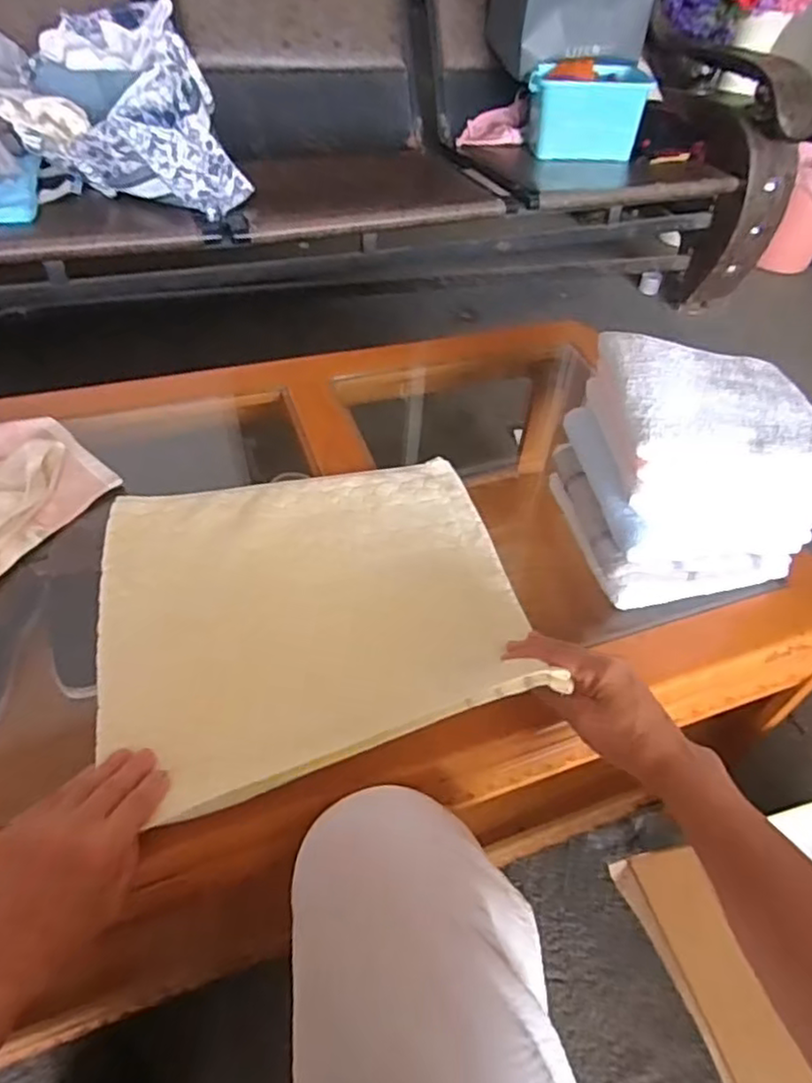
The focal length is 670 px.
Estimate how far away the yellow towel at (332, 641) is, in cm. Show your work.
Edges: (94, 750), (519, 602)
True size ≈ 38.6 cm
Size in the image = √((519 − 94)² + (750 − 602)²) = 450 px
Depth = focal length × true size ÷ size in the image = 670 × 38.6 ÷ 450 = 57.5 cm
